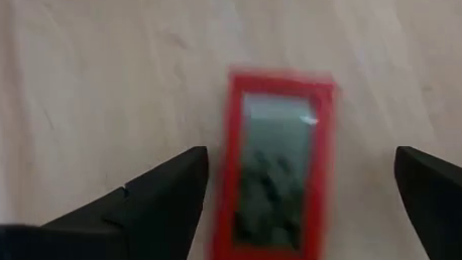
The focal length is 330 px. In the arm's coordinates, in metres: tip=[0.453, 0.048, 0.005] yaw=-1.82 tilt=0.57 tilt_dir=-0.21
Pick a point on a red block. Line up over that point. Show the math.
Red block: at (272, 171)
Where the gripper would land: (299, 158)
Error right in the picture ≈ -0.008 m
Error up in the picture ≈ -0.004 m
Picture right, in the arm's axes = (cos(yaw), sin(yaw)) = (cos(-1.82), sin(-1.82)) = (-0.247, -0.969)
Picture up, in the arm's axes = (-sin(yaw), cos(yaw)) = (0.969, -0.247)
Move = error right × picture right + error up × picture up = -0.008 × (-0.247, -0.969) + (-0.004) × (0.969, -0.247) = (-0.002, 0.009) m
Target = tip + move = (0.453, 0.048) + (-0.002, 0.009) = (0.451, 0.057) m
Length of the move = √((-0.002)² + 0.009²) = 0.009 m
Lined up already (within 0.02 m)? 0.009 < 0.02, so yes
